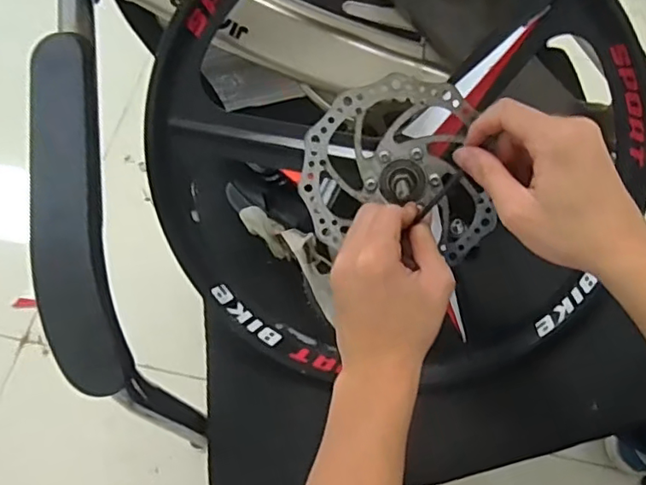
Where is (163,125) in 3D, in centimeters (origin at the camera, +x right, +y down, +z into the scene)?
(-12.4, -9.4, 48.2)

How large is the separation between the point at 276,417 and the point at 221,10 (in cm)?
37.4

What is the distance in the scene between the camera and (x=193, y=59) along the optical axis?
0.466 m

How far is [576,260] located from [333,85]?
286 mm

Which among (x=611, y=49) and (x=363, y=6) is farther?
(x=363, y=6)

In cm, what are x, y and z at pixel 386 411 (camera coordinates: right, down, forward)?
(4.0, 10.2, 33.8)

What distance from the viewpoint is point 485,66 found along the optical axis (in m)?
0.433

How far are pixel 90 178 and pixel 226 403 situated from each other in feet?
0.840

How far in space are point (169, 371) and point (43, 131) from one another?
70.5 centimetres

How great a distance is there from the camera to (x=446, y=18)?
471 mm

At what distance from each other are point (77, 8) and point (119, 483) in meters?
0.798

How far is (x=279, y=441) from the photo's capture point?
56.9 centimetres

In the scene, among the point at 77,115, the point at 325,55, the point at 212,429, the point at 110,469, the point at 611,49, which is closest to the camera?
the point at 611,49

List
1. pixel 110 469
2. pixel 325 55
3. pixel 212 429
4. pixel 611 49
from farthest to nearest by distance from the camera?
pixel 110 469, pixel 212 429, pixel 325 55, pixel 611 49

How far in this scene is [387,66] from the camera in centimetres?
49.9

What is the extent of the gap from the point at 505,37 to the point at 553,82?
2.55 inches

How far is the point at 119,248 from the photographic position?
3.468ft

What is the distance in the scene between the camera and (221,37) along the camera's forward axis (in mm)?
502

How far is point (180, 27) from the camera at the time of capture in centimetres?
45.2

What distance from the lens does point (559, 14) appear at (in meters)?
0.423

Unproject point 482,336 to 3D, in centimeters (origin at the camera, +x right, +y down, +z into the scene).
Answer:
(15.3, 8.9, 51.5)

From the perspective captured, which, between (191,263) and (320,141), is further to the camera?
(191,263)

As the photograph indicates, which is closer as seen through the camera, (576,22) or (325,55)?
(576,22)
